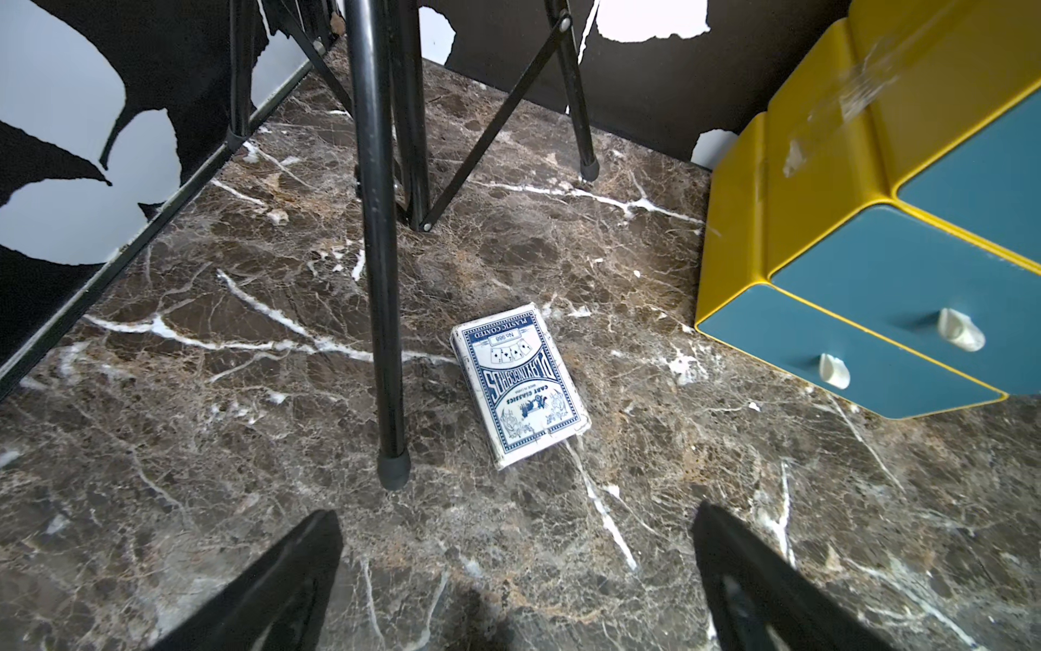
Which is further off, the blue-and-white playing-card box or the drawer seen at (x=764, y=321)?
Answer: Farther: the drawer
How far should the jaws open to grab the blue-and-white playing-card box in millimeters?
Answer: Around 65 mm, I'd say.
